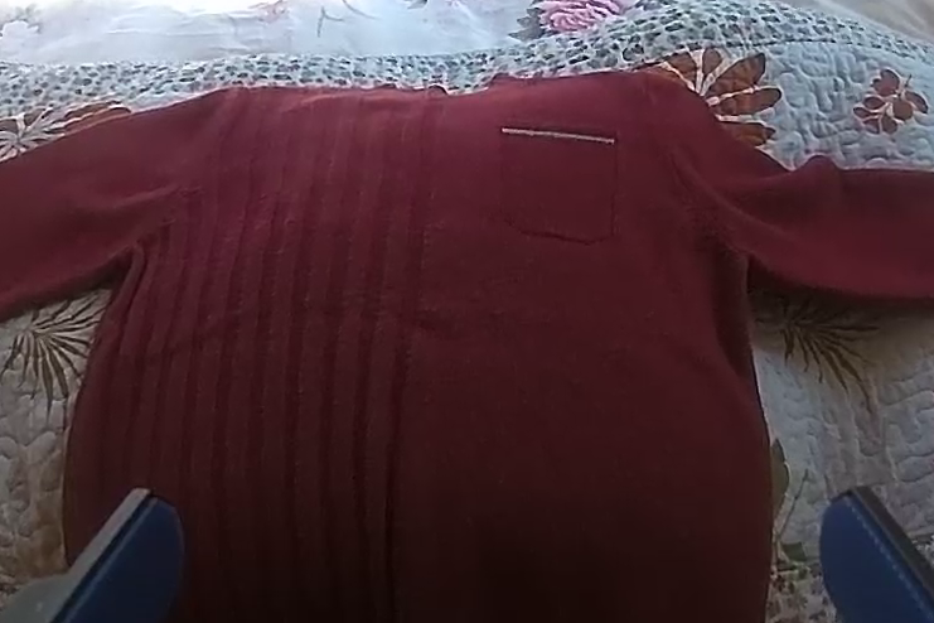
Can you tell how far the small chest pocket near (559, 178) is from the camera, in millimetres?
554
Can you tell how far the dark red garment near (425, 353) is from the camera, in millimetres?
461
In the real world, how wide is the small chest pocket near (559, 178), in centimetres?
9
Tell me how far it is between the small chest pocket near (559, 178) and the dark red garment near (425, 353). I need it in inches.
7
